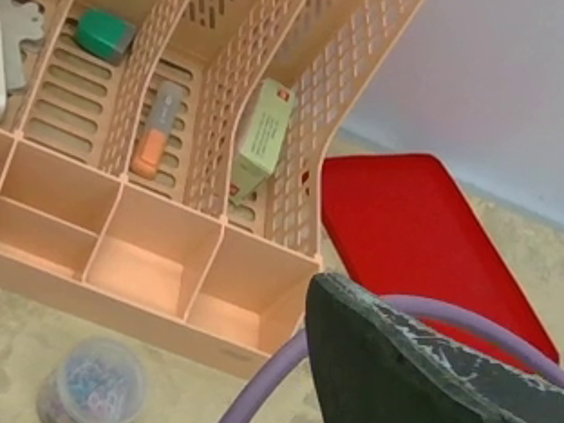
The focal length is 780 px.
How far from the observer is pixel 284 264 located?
0.596m

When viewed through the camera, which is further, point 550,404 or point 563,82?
point 563,82

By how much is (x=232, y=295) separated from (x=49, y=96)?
23.2cm

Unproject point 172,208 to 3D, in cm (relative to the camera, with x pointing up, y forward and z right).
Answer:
(0.2, 55.1, -7.9)

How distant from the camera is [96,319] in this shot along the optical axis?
0.560 metres

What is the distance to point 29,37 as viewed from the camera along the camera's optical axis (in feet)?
2.165

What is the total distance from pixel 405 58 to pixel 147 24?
0.264m

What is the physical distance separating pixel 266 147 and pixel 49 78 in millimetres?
201

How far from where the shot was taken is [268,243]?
22.79 inches

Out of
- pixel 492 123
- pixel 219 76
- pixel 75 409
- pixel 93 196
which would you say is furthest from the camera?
pixel 492 123

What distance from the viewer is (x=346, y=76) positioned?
2.205ft

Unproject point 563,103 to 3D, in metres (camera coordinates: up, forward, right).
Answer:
(0.110, 0.851, 0.276)

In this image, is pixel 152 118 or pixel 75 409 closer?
pixel 75 409

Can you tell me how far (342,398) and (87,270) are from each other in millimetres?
426

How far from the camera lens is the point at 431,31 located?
0.777m

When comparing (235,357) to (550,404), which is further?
(235,357)

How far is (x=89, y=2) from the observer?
2.366 feet

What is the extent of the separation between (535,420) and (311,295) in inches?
2.72

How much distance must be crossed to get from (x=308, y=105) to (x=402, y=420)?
623 millimetres

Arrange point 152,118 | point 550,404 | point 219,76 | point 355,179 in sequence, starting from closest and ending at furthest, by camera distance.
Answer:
point 550,404 < point 152,118 < point 219,76 < point 355,179

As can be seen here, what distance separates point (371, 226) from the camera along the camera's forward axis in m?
0.789

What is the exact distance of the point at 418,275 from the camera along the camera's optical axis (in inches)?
30.98

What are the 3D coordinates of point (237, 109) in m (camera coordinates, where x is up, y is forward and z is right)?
(0.085, 0.647, -0.038)
